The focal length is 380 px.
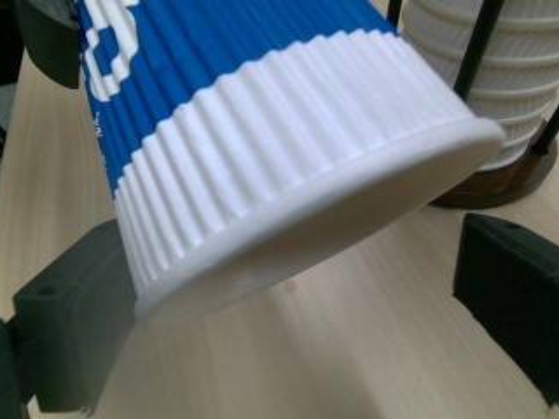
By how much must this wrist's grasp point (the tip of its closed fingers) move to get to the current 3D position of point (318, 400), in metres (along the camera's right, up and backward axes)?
(0.010, -0.068, -0.035)

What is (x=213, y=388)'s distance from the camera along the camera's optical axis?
0.152 m

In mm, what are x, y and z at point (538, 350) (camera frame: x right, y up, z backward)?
(51, -28, -76)

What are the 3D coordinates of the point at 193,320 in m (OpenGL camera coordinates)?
(-0.039, -0.050, -0.170)

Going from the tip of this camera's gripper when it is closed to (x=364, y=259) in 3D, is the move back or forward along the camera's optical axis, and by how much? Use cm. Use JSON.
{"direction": "forward", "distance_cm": 7.3}

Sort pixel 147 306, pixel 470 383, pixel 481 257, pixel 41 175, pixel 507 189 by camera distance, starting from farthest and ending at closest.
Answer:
pixel 41 175 → pixel 507 189 → pixel 470 383 → pixel 481 257 → pixel 147 306

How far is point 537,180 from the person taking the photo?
0.644ft

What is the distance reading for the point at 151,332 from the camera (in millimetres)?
167

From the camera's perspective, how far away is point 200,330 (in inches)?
6.57

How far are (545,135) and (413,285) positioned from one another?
0.358 feet

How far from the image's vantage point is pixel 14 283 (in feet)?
0.605

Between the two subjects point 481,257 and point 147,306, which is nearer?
point 147,306

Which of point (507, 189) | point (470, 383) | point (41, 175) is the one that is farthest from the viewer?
point (41, 175)

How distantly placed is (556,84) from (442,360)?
126mm

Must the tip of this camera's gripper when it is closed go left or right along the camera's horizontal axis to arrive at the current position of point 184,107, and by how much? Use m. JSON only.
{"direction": "left", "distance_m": 0.022}

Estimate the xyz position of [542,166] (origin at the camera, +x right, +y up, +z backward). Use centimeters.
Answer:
(13.7, 2.2, -20.2)

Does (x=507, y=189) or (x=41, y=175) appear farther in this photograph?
(x=41, y=175)

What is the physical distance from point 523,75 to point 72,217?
231 millimetres

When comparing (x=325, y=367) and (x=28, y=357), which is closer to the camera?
(x=28, y=357)

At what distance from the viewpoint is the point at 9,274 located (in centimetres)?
18.8

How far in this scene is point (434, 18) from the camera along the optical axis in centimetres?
16.0

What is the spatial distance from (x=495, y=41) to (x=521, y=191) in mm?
83

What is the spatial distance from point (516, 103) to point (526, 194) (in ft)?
0.181

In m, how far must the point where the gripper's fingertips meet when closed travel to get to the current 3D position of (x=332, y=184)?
0.055

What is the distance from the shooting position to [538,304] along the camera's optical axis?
74 mm

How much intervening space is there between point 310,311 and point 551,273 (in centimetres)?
11.1

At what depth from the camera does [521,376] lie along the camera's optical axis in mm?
150
